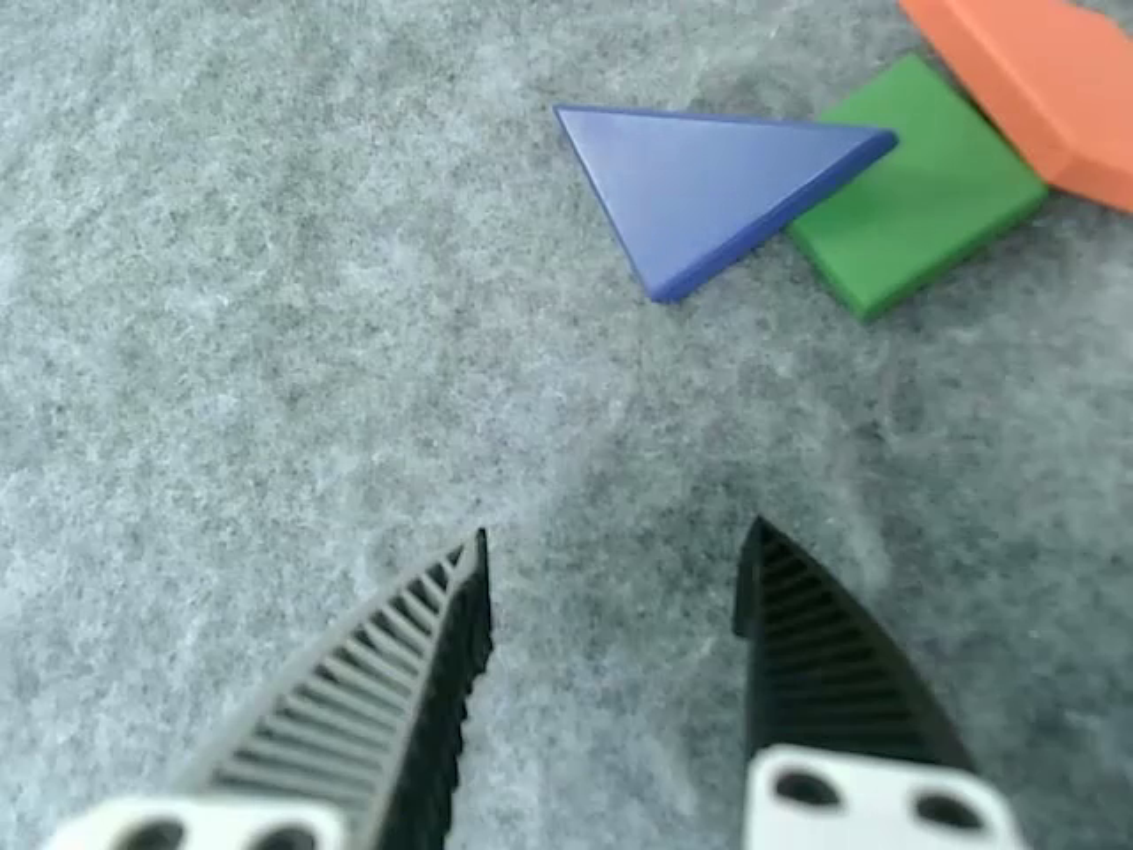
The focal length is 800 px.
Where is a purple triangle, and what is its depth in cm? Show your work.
Position in the image: (709, 186)
Edge pixels: (716, 275), (726, 118)
Span in the image = √((726 - 716)² + (275 - 118)²) = 157 px
Physical span ≈ 2.8 cm
Distance from the camera = focal length · physical span / span in the image = 800 · 2.8 / 157 = 14.3 cm
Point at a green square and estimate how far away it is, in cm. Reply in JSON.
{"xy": [921, 195], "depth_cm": 13.8}
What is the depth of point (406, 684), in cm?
9.3
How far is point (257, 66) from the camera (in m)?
0.197
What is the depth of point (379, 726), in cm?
8.6
